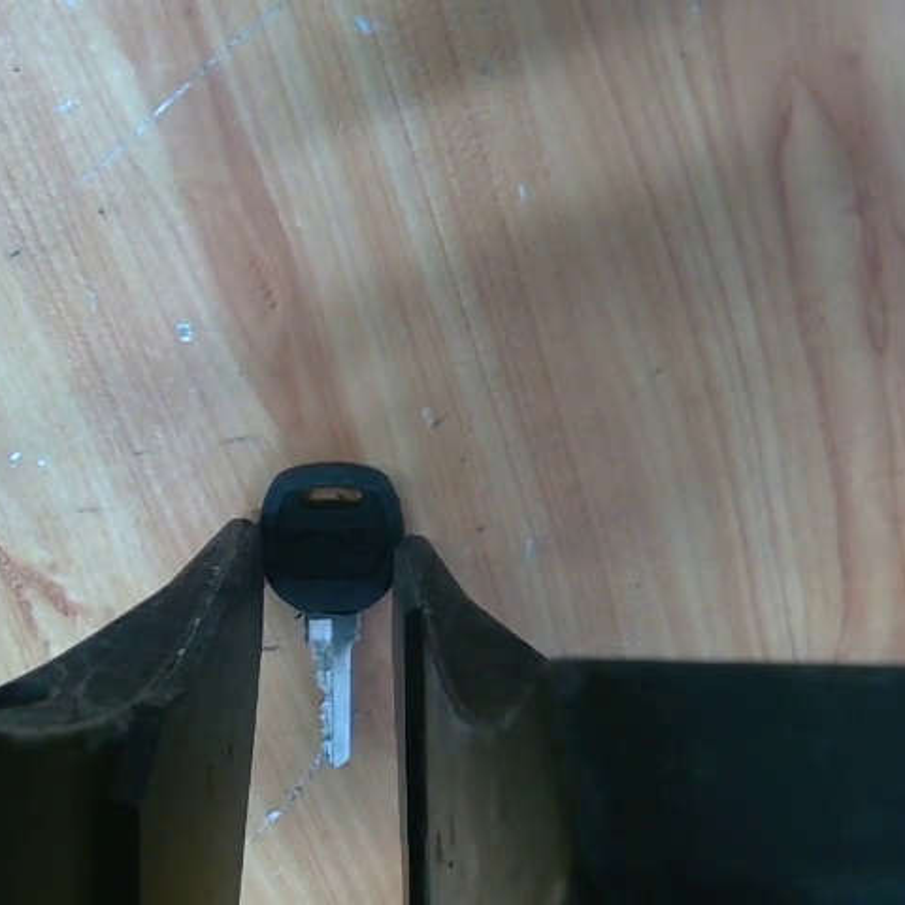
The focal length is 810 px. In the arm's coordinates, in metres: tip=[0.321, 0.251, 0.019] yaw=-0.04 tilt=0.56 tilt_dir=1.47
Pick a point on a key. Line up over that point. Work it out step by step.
Key: pixel (332, 510)
Spot straight below the gripper: (329, 545)
Offset right in the image ~ 0.001 m
Offset up in the image ~ 0.008 m
Image right, in the arm's axes = (cos(yaw), sin(yaw)) = (cos(-0.04), sin(-0.04)) = (0.999, -0.040)
Image up, in the arm's axes = (-sin(yaw), cos(yaw)) = (0.040, 0.999)
Move = offset right * image right + offset up * image up = 0.001 * (0.999, -0.040) + 0.008 * (0.040, 0.999) = (0.001, 0.008) m
New position = tip + move = (0.321, 0.251) + (0.001, 0.008) = (0.322, 0.259) m
Distance to move = sqrt(0.001**2 + 0.008**2) = 0.008 m
Already lined up (within 0.02 m)? 0.008 < 0.02, so yes
